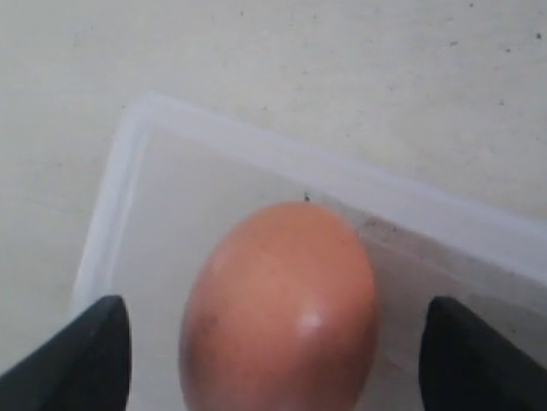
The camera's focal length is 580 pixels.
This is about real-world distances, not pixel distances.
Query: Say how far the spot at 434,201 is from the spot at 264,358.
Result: approx. 5.6 centimeters
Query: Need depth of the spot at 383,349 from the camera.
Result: approx. 14.3 centimeters
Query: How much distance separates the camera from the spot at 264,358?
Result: approx. 11.3 centimeters
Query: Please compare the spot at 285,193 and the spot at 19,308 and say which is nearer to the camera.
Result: the spot at 285,193
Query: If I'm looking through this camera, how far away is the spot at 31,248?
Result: approx. 26.0 centimeters
